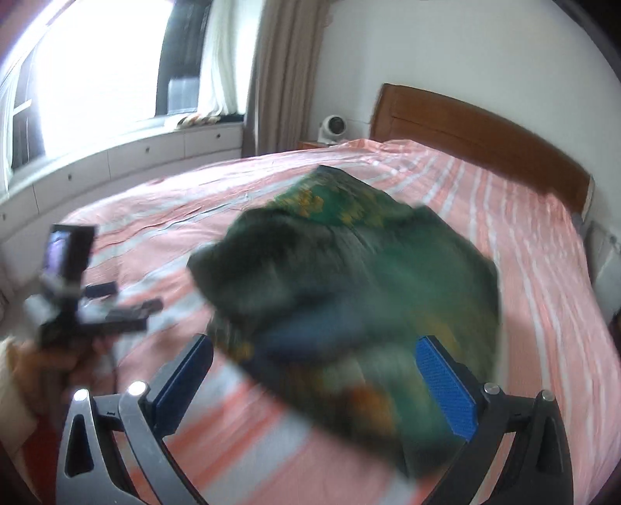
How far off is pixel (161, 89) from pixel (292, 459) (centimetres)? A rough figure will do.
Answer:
277 centimetres
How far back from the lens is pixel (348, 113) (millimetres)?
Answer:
1829 millimetres
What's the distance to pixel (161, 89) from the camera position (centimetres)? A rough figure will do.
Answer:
150 centimetres
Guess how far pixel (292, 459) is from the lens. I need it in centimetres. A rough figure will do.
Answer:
13 centimetres
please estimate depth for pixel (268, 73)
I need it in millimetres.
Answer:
1470 millimetres
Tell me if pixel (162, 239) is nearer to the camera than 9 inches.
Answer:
No
